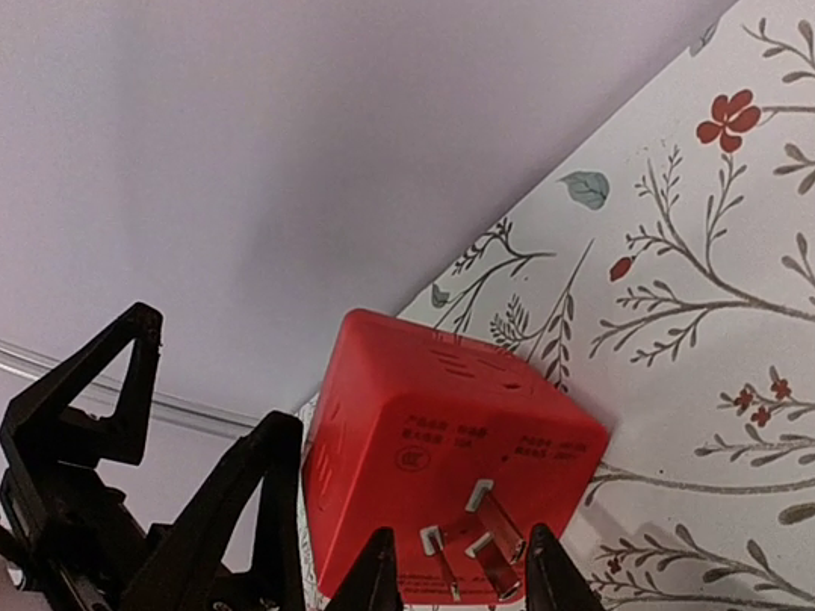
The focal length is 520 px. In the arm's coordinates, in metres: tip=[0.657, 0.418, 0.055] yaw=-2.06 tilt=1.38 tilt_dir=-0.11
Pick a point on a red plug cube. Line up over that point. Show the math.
Red plug cube: at (445, 436)
Going straight down, the gripper lands at: (605, 552)
Offset right in the picture ≈ 0.005 m, ignoring height (the point only appears left of the landing spot because of the viewpoint)
Offset up in the picture ≈ 0.023 m
Picture right, in the arm's axes = (cos(yaw), sin(yaw)) = (cos(-2.06), sin(-2.06)) = (-0.470, -0.883)
Picture up, in the arm's axes = (-sin(yaw), cos(yaw)) = (0.883, -0.470)
Move = offset right × picture right + offset up × picture up = 0.005 × (-0.470, -0.883) + 0.023 × (0.883, -0.470) = (0.018, -0.015) m
New position = tip + move = (0.657, 0.418) + (0.018, -0.015) = (0.675, 0.403) m
Length of the move = √(0.018² + (-0.015)²) = 0.023 m
Lined up before moving (within 0.02 m)? 0.023 ≥ 0.02, so no
